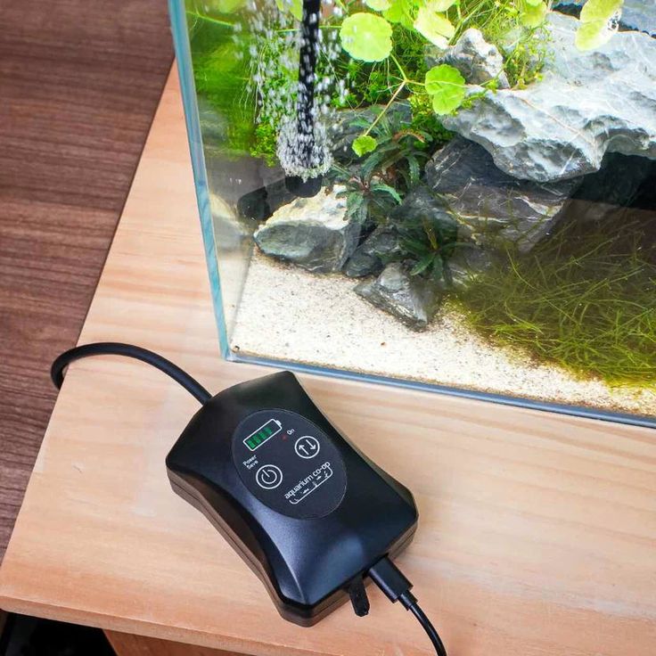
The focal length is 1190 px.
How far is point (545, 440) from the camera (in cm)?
70.4
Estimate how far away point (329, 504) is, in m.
0.624
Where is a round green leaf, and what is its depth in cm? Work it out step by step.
Pixel: (366, 36)
Endpoints: (341, 24), (391, 50)
Size in pixels = sqrt((391 - 341)**2 + (50 - 24)**2) = 56 px
Physical size ~ 2.7 cm
Depth = focal length * physical size / size in pixels = 1190 * 2.7 / 56 = 57.4 cm
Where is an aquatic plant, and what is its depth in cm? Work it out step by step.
Pixel: (382, 167)
Endpoints: (350, 219), (410, 123)
Size in pixels = sqrt((410 - 350)**2 + (219 - 123)**2) = 113 px
Physical size ~ 6.0 cm
Depth = focal length * physical size / size in pixels = 1190 * 6.0 / 113 = 63.2 cm
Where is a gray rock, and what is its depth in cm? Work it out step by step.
Pixel: (494, 198)
Endpoints: (426, 166), (553, 225)
Size in pixels = sqrt((553 - 426)**2 + (225 - 166)**2) = 140 px
Physical size ~ 7.4 cm
Depth = focal length * physical size / size in pixels = 1190 * 7.4 / 140 = 62.9 cm
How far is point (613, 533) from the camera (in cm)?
67.2
